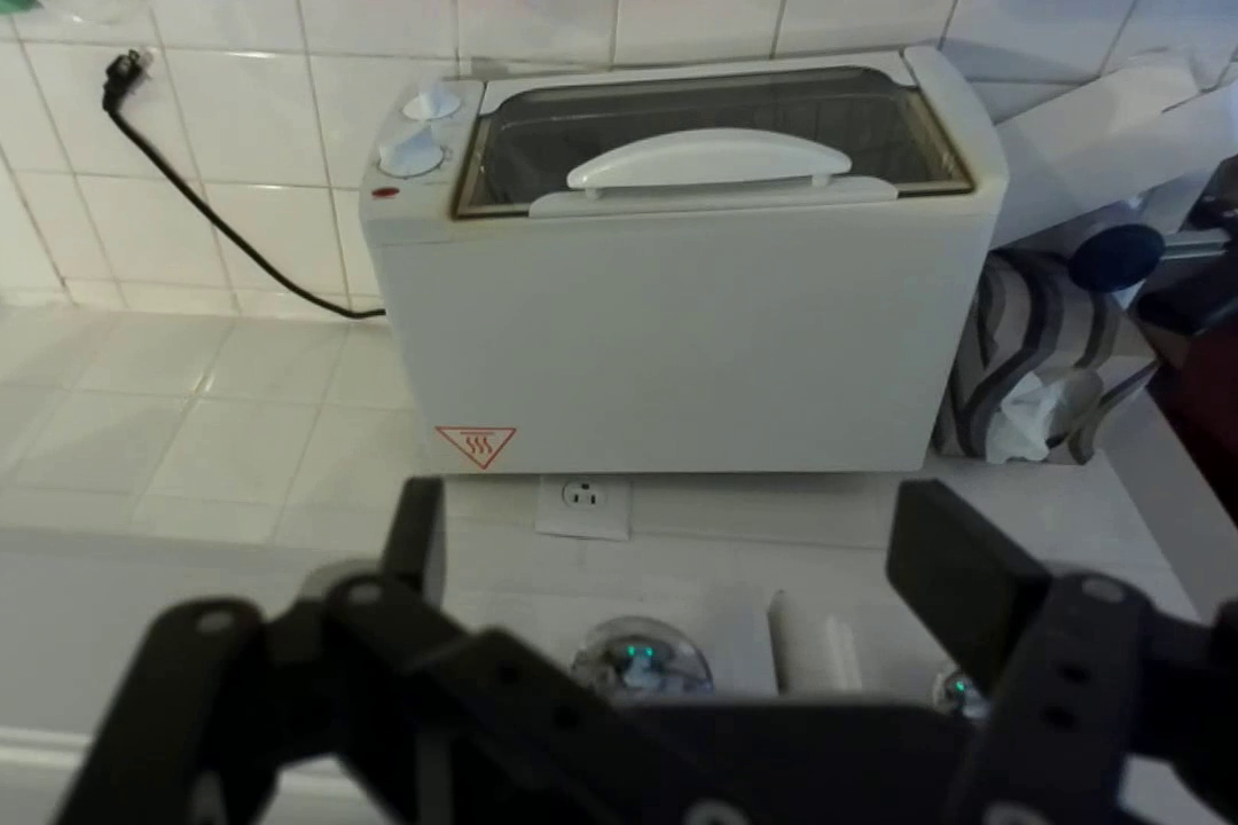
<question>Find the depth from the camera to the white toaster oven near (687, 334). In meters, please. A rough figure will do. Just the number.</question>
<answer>0.52</answer>
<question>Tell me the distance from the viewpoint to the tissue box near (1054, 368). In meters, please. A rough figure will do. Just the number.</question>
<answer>0.61</answer>
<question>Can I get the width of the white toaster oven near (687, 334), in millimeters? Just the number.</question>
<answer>346</answer>
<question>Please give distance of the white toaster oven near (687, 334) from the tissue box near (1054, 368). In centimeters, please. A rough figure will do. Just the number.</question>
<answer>30</answer>
